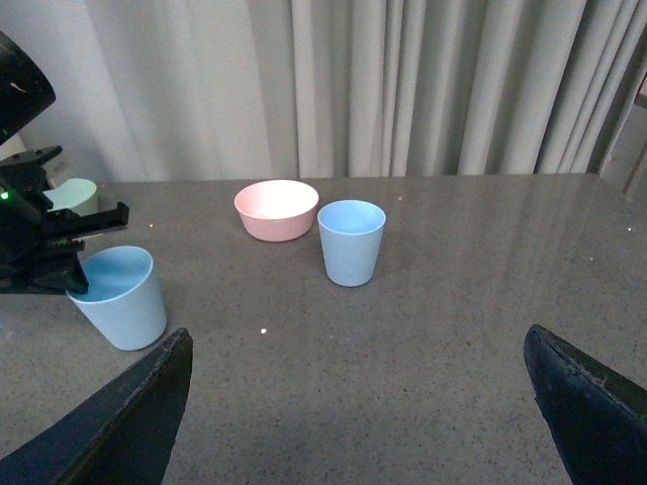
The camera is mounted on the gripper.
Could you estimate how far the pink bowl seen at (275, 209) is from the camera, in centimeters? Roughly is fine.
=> 62 cm
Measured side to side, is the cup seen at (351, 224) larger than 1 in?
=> yep
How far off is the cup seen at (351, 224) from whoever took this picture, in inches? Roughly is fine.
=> 19 in
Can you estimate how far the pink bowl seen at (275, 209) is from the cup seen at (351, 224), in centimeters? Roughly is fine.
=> 17 cm
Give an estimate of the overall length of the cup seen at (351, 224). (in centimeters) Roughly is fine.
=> 10 cm
